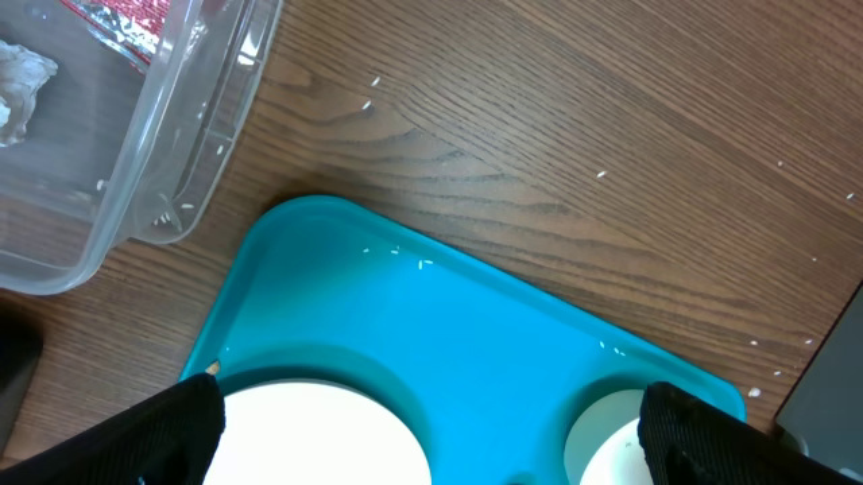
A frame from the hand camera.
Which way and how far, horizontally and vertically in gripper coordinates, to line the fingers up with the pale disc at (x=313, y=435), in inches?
left by 3.1 inches; down by 6.8 inches
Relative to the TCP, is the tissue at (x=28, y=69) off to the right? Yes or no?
no
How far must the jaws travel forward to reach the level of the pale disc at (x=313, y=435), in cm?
about 13.5 centimetres
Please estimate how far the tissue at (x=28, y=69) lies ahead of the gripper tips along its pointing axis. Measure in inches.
about 6.5 inches
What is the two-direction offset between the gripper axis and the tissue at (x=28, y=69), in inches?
left by 8.0 inches; up by 2.2 inches
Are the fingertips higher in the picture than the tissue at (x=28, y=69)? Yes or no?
no
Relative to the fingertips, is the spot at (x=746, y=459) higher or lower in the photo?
lower
